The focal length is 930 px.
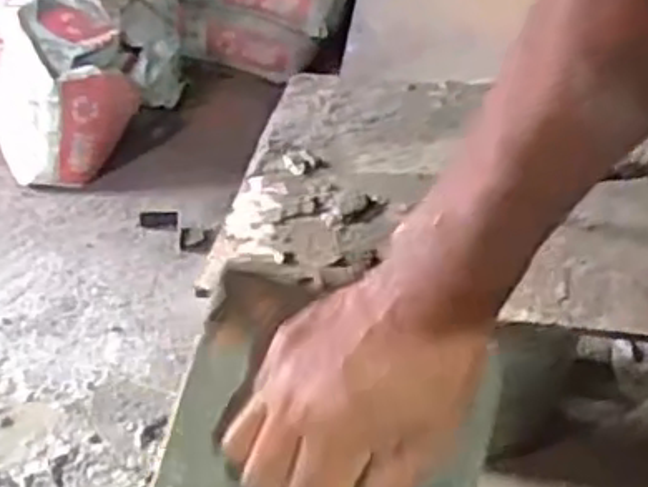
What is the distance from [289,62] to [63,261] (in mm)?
800

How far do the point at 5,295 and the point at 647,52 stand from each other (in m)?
1.218

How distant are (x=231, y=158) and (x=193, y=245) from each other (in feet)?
1.099

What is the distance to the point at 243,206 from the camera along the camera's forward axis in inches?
39.16

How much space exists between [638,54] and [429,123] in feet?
2.572

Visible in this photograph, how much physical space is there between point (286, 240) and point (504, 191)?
55.2 centimetres

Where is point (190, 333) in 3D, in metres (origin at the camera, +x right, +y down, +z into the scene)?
(-0.196, 0.132, 1.359)

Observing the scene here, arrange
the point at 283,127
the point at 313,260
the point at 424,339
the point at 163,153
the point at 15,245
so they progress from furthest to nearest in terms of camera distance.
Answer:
1. the point at 163,153
2. the point at 15,245
3. the point at 283,127
4. the point at 313,260
5. the point at 424,339

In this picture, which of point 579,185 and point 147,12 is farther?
point 147,12

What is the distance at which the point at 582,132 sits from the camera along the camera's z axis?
391mm

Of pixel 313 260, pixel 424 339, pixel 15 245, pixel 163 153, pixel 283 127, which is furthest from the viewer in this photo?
pixel 163 153

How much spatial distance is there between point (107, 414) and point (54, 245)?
44.8 centimetres

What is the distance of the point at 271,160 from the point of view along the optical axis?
106.6 centimetres

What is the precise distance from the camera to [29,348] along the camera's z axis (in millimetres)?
1310

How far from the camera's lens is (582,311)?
851 mm

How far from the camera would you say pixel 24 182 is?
1692mm

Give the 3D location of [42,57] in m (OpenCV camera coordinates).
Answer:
(-0.491, -0.325, 1.617)

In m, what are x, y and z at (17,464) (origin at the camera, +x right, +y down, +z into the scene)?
(-0.376, 0.271, 1.115)

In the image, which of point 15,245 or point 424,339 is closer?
point 424,339

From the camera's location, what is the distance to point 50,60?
65.11 inches

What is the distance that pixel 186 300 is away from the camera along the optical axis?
1.418m

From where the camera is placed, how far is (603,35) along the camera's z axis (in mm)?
380

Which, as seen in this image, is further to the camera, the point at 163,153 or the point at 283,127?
the point at 163,153
